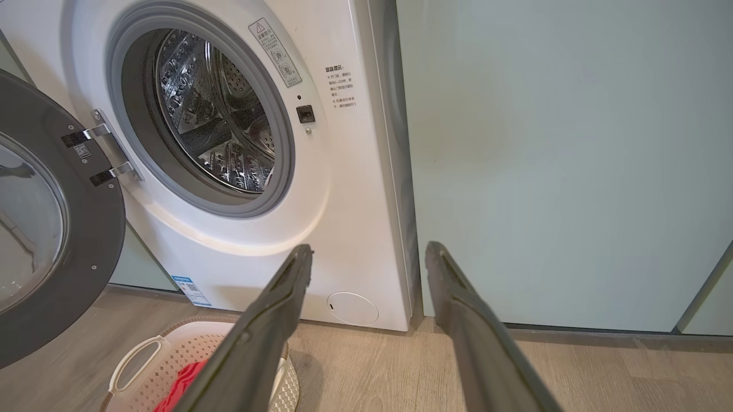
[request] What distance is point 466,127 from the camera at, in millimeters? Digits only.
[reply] 333
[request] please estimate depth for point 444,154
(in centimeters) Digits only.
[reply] 35.7
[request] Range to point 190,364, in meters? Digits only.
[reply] 0.575
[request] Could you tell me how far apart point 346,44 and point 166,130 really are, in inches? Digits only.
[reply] 17.6
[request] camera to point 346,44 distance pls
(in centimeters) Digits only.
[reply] 30.6
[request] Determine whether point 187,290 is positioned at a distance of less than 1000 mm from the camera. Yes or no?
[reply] Yes.
